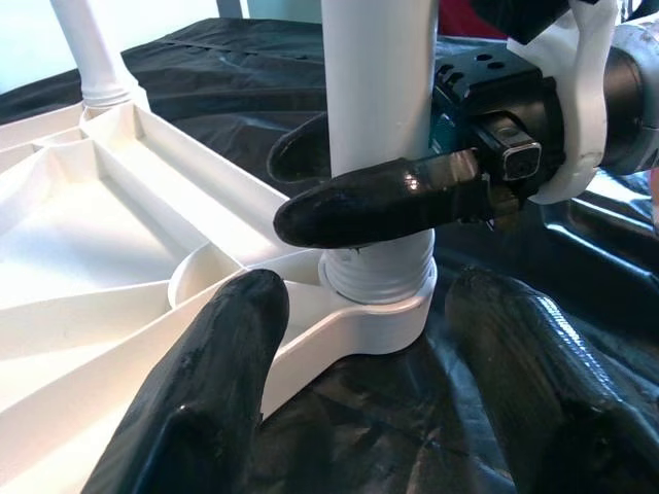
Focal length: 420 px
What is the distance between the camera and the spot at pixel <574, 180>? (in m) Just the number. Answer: 0.139
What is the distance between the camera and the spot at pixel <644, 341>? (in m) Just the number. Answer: 0.184
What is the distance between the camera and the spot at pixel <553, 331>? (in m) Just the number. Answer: 0.067
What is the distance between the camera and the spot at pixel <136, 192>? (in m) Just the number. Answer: 0.250
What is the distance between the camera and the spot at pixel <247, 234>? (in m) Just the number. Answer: 0.234
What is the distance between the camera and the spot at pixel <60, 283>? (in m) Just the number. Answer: 0.207
